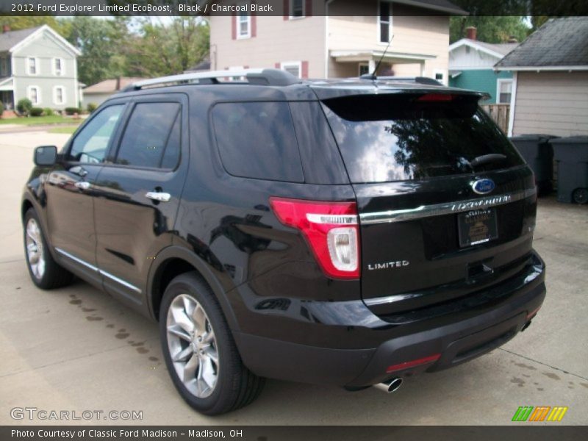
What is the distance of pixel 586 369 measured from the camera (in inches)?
156

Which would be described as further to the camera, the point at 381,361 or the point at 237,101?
the point at 237,101

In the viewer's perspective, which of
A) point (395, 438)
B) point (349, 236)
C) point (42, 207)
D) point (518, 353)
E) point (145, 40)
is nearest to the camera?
point (349, 236)

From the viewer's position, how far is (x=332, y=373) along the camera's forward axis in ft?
9.06

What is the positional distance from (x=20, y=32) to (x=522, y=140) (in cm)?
5702

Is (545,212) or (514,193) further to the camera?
(545,212)

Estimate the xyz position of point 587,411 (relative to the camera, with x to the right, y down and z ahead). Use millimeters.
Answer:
(1702, 1110, 3432)

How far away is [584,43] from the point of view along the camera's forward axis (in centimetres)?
1206

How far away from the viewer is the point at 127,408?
3.49 meters

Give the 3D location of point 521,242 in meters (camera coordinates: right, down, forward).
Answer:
(1.32, 0.13, 3.43)

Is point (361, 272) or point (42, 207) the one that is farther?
point (42, 207)

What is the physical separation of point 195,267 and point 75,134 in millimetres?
2381

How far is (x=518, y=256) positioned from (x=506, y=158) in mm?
575

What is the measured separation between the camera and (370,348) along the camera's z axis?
106 inches

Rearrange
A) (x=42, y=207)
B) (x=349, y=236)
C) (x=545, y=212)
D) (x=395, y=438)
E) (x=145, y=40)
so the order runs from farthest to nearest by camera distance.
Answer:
(x=145, y=40) > (x=545, y=212) > (x=42, y=207) > (x=395, y=438) > (x=349, y=236)

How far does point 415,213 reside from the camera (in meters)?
2.82

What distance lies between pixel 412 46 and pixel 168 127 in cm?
2341

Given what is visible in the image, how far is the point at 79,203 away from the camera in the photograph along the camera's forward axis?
15.0 feet

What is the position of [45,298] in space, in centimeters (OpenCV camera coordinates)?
(-226, 70, 538)

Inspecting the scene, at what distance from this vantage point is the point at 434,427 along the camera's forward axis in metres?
3.28

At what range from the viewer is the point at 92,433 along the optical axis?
3.26 metres

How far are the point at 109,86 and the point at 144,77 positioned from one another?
28792 mm

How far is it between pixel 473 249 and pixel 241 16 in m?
23.8
